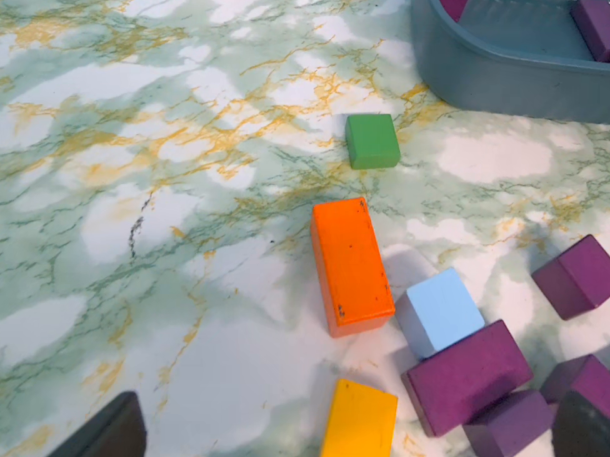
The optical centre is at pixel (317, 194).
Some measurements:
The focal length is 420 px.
Query: Output the position of the yellow bar minus the position of the fingertips, along camera axes x right, y forward, z up, in cm.
Result: (0.6, 8.6, -6.2)
